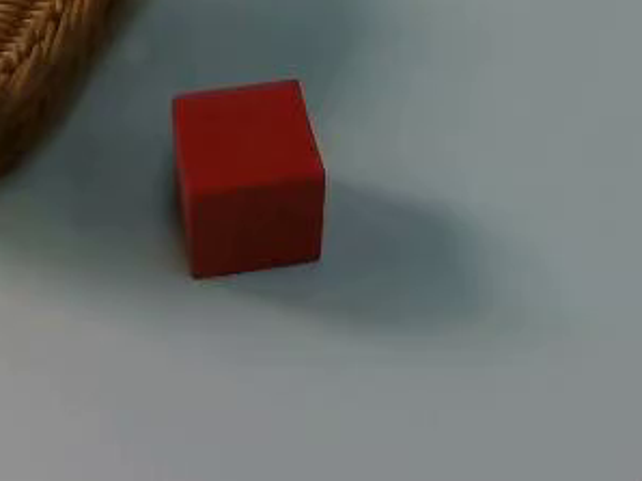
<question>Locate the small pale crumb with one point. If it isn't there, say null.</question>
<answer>null</answer>
